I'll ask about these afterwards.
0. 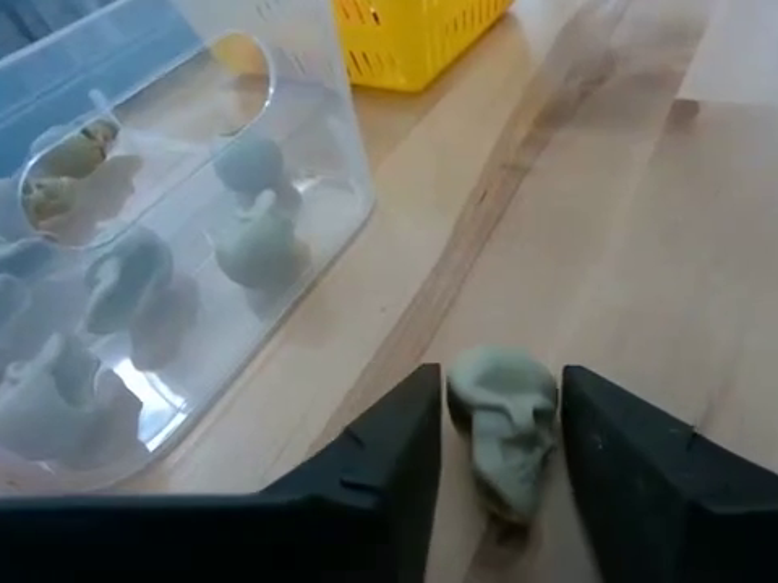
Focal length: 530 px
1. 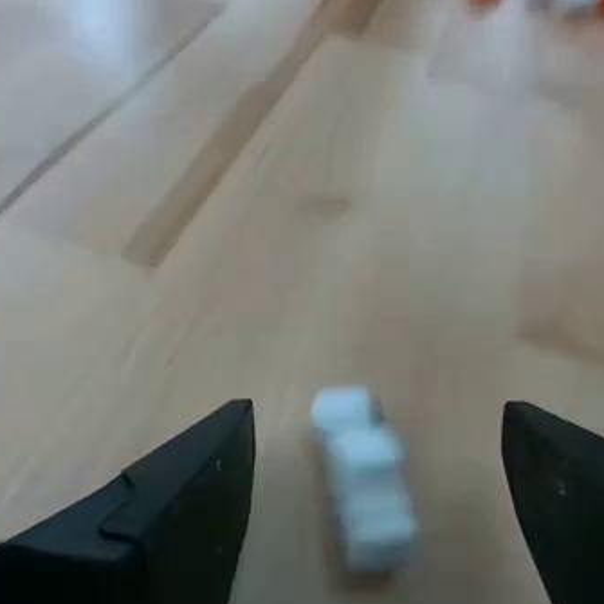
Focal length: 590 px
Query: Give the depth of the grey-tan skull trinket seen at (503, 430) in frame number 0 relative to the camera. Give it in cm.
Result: 9.8
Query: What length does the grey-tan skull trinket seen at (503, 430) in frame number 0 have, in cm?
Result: 3.2
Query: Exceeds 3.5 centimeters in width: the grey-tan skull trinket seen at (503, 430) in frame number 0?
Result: no
